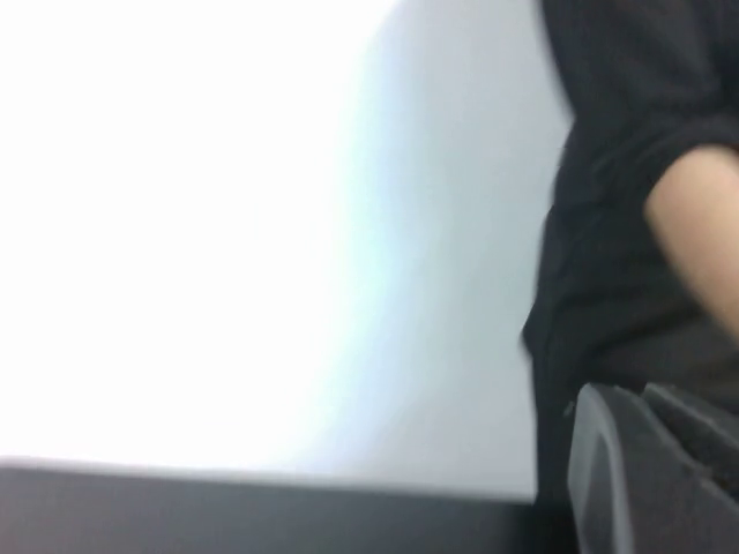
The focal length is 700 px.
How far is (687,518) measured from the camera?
67 mm

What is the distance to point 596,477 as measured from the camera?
0.100 meters

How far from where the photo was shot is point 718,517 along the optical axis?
2.65 inches

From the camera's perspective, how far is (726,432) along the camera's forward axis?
0.091m

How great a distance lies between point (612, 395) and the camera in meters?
0.104

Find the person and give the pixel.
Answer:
(624, 231)

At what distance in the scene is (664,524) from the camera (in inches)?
2.57
